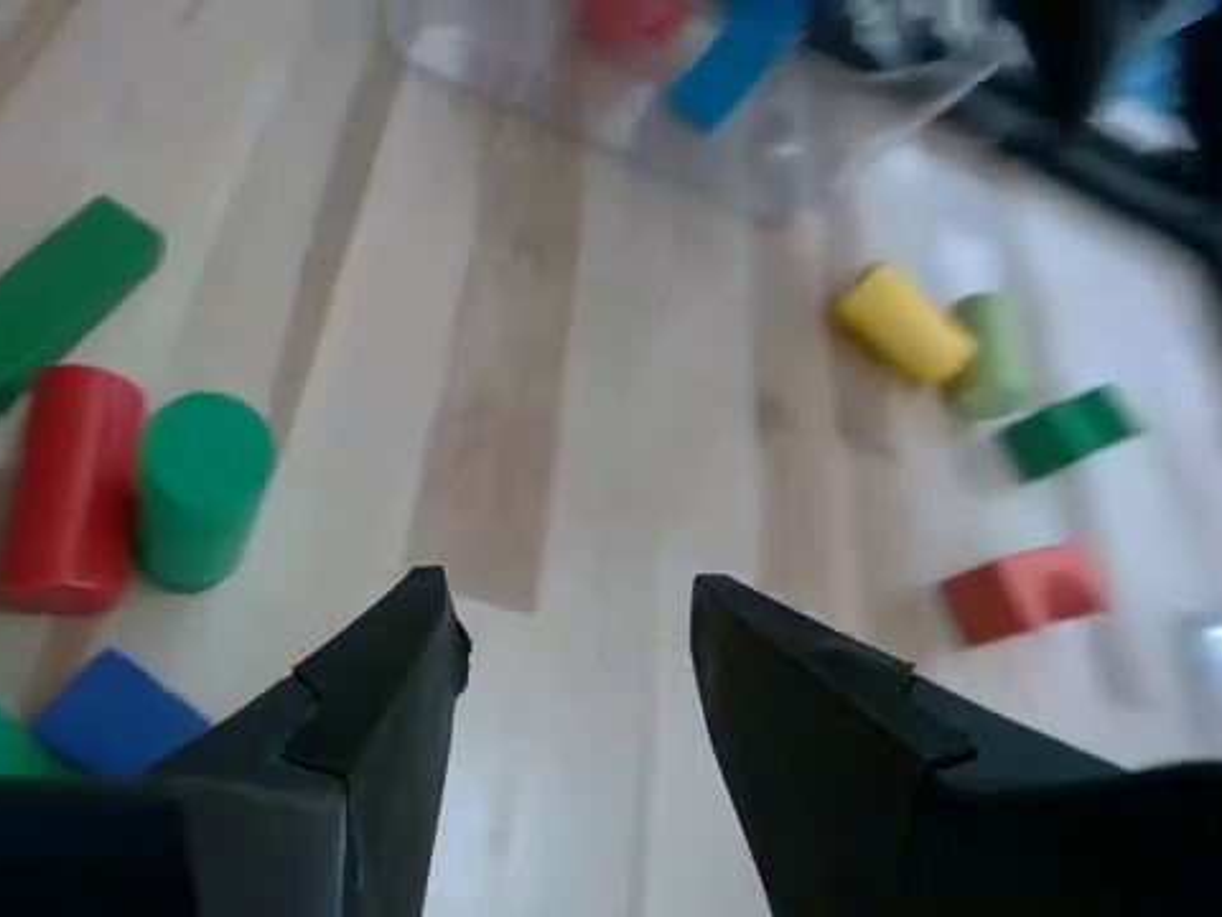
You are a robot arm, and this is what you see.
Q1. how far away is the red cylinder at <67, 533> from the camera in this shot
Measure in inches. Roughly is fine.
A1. 8 in

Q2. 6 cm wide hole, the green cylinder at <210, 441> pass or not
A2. yes

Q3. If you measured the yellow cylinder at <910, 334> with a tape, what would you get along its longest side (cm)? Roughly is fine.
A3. 6 cm

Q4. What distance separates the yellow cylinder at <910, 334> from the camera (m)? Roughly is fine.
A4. 0.38 m

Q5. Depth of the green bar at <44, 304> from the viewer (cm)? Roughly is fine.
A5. 23 cm

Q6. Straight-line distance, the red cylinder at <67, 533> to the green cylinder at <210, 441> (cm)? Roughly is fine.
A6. 5 cm

